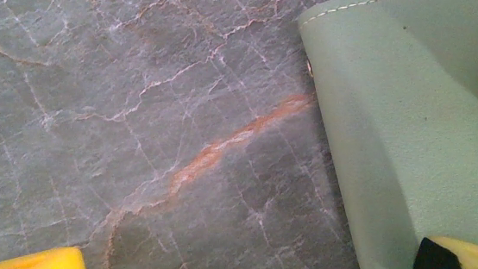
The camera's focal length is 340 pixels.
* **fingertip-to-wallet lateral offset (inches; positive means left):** -2
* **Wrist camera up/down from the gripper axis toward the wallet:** up
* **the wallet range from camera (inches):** 4
